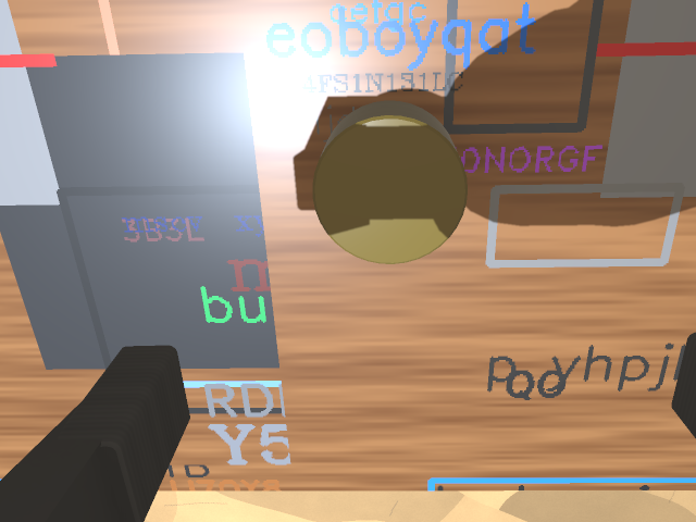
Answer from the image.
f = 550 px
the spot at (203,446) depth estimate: 9.5 inches
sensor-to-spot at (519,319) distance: 8.1 inches
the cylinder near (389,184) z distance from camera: 6.2 inches
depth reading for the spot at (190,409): 9.2 inches
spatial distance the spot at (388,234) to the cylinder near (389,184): 0.6 inches
